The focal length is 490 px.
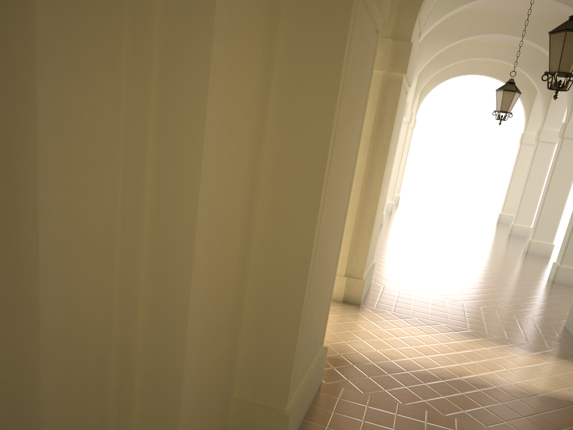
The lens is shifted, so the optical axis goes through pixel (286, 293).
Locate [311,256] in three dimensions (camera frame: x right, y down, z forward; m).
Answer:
(0.19, -0.27, 3.57)

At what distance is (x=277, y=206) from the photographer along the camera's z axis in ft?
11.6

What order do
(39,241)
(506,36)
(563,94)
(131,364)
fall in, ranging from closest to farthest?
(39,241) → (131,364) → (506,36) → (563,94)

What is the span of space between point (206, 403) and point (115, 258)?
1.33 m

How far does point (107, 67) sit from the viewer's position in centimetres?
220

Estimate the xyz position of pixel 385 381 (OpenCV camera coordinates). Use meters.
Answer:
(1.15, 1.02, 5.65)

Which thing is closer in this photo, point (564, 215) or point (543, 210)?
point (543, 210)

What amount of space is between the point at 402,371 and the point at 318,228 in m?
3.02

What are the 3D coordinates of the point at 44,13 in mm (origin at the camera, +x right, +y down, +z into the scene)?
(-894, -1034, 1810)

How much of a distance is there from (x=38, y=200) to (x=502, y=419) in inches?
194

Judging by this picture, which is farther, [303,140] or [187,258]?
[303,140]

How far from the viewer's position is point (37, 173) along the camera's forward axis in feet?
6.40

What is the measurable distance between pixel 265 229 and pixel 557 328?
22.9 feet

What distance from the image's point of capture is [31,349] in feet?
7.23

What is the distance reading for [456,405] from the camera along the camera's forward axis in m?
5.35

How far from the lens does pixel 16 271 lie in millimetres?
2109

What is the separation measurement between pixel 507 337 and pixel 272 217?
5595 millimetres

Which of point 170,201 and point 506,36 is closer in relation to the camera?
point 170,201

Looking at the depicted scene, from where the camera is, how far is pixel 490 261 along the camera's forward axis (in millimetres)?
13499

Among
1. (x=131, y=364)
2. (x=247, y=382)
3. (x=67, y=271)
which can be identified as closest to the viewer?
(x=67, y=271)

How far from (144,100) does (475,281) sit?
990 centimetres

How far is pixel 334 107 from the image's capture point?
10.6 ft

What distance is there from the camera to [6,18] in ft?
5.94
